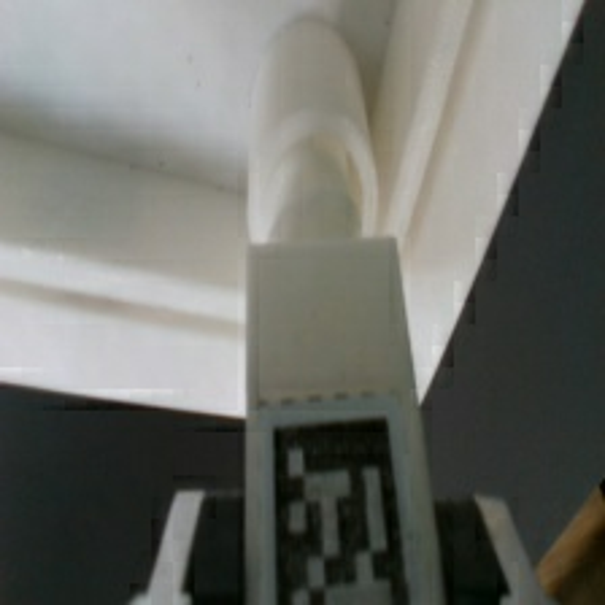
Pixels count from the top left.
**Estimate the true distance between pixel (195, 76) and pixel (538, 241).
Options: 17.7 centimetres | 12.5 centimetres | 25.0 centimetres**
12.5 centimetres

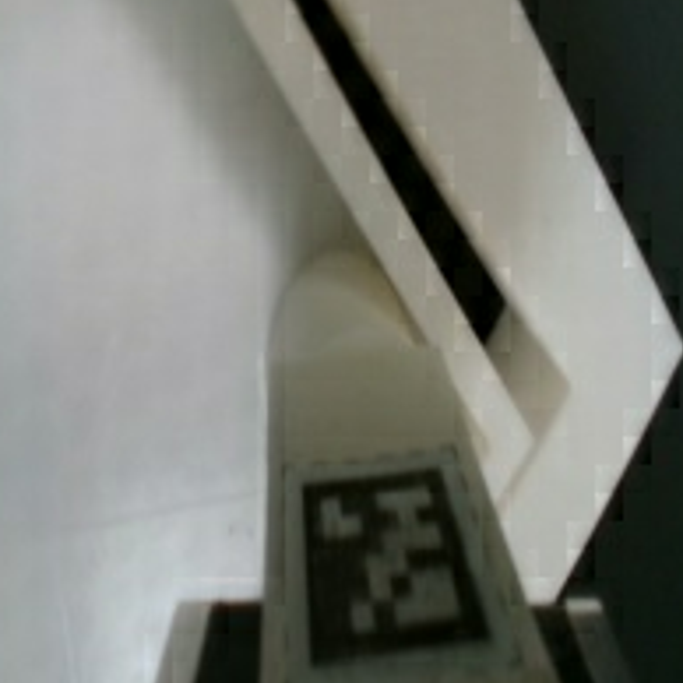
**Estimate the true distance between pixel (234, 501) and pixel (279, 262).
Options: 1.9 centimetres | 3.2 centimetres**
3.2 centimetres

